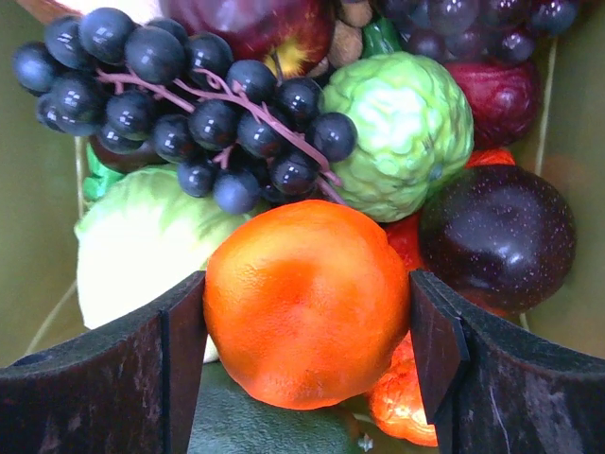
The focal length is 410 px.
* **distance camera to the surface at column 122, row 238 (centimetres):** 17
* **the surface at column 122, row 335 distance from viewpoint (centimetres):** 8
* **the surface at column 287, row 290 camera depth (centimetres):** 12
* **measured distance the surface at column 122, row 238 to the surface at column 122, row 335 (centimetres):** 10
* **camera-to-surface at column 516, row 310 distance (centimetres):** 16
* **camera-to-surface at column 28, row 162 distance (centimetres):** 21
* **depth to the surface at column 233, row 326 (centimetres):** 12
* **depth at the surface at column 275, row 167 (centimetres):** 15
